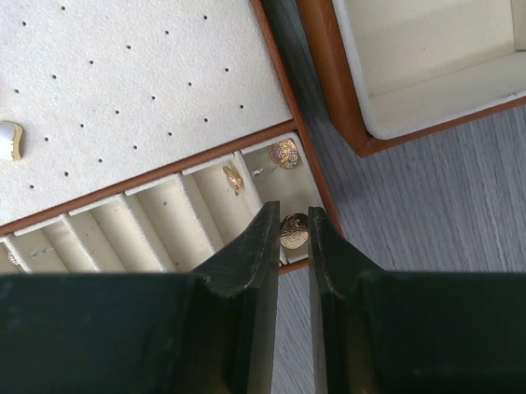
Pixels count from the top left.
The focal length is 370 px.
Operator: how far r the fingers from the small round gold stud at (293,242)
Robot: 1.4 cm
